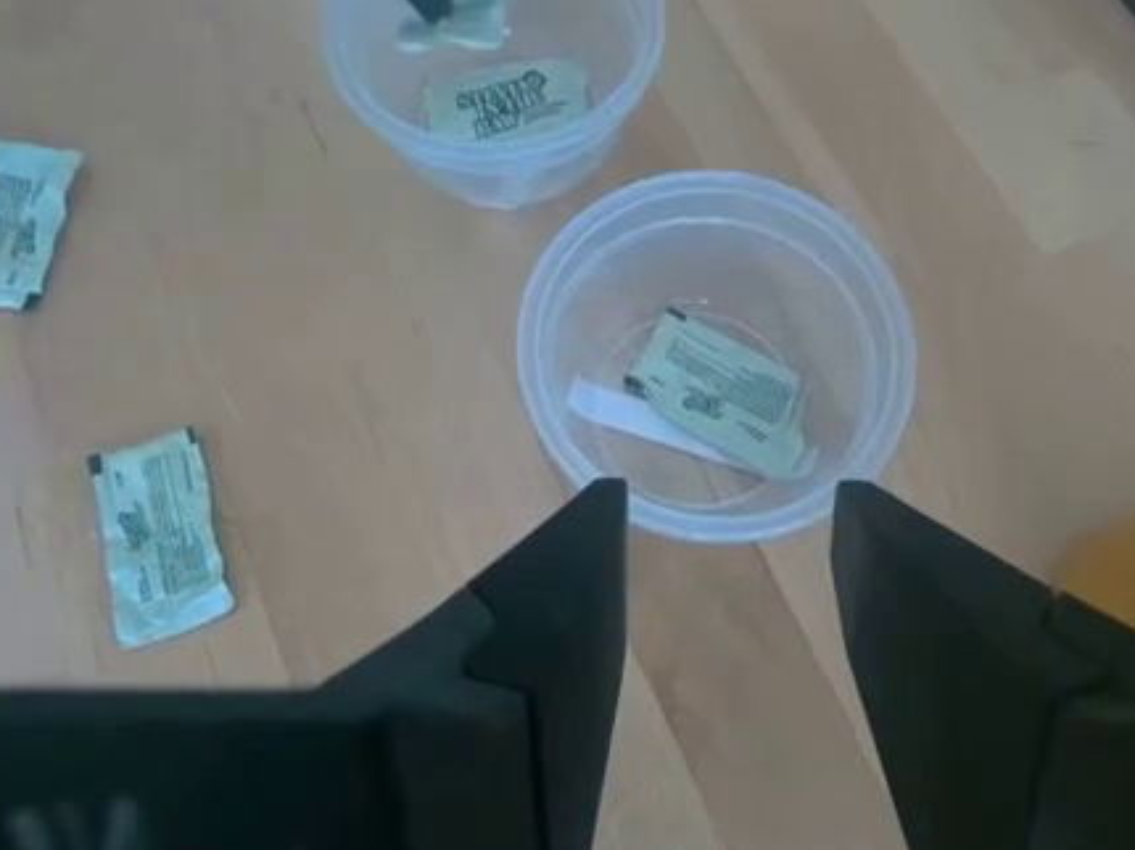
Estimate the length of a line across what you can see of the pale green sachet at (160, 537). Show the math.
True span ≈ 3.2 cm
Edges: (103, 550), (212, 527)
Span in pixels = √((212 − 103)² + (550 − 527)²) = 111 px
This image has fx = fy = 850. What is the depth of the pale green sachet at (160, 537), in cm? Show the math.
Depth = focal length × true span / span in pixels = 850 × 3.2 / 111 = 24.5 cm
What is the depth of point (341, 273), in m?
0.286
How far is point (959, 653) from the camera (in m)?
0.071
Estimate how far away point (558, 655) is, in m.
0.065
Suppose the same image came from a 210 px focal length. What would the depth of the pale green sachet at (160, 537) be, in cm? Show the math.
Depth = focal length × true span / span in pixels = 210 × 3.2 / 111 = 6.1 cm
